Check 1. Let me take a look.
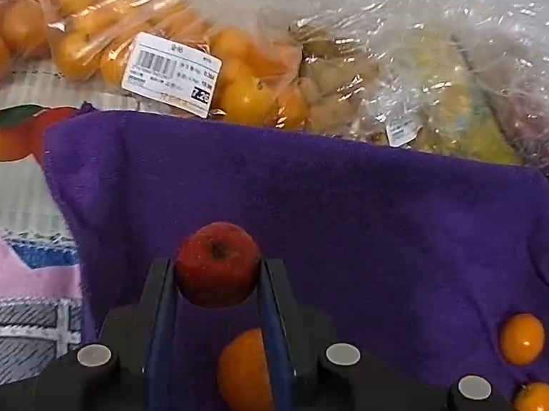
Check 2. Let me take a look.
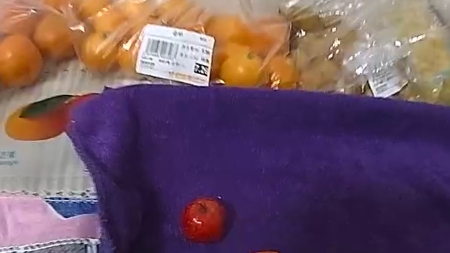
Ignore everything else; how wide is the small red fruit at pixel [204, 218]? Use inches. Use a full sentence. For the small red fruit at pixel [204, 218], the width is 1.0 inches.
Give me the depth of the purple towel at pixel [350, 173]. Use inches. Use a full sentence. The distance between the lens and the purple towel at pixel [350, 173] is 10.7 inches.
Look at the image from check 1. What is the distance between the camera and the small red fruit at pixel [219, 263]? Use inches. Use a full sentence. In camera coordinates, the small red fruit at pixel [219, 263] has a depth of 4.5 inches.
